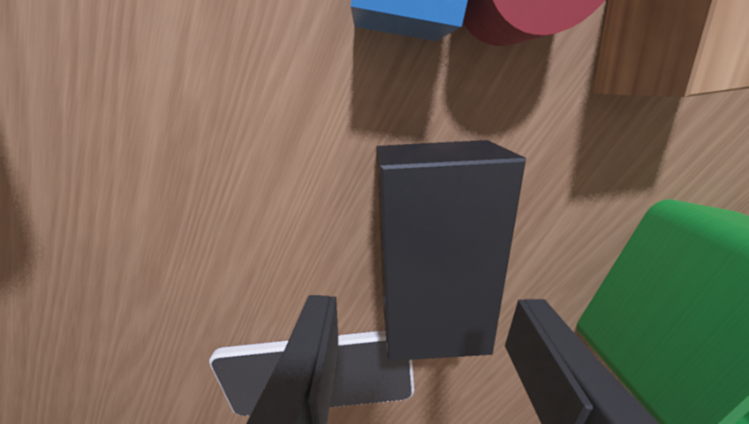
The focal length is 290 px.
The block @ x=674, y=48 — depth? Report lengths in inches. Round it.
4 in.
Is the phone inside 10 in of the manipulator's finger tips?
Yep.
In the tool frame, what's the up-or-down component of the offset to the block @ x=674, y=48 from the tool axis? Report lengths in inches. Round it.
Up by 4 in.
